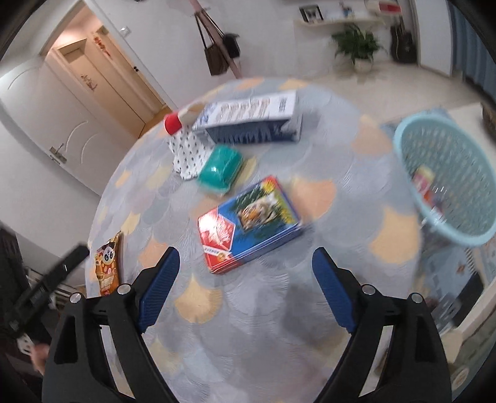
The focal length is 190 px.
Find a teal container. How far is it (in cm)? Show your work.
Position in the image: (220, 169)
Endpoints: (210, 190), (232, 148)
Size in pixels = √((232 − 210)² + (190 − 148)²) = 47 px
True size ≈ 5.3 cm
Distance = focal length × true size ÷ size in pixels = 190 × 5.3 ÷ 47 = 21.4 cm
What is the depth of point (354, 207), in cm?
14.9
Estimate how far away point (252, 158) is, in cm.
22.3
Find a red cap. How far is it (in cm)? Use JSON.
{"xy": [173, 124], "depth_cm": 26.8}
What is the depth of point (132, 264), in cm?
22.9
